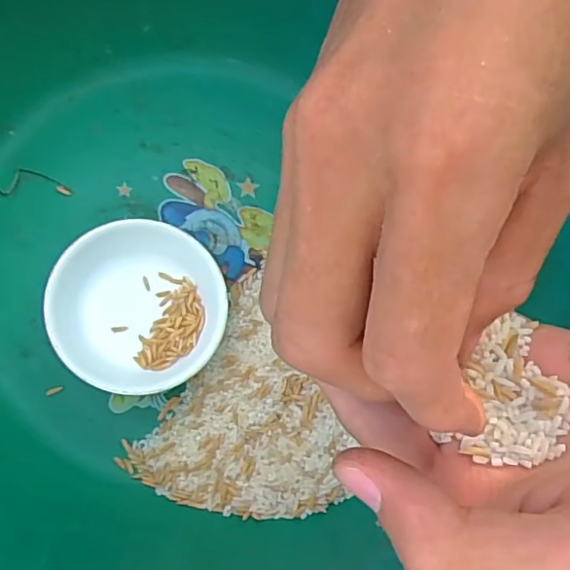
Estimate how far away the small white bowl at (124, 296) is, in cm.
29.1
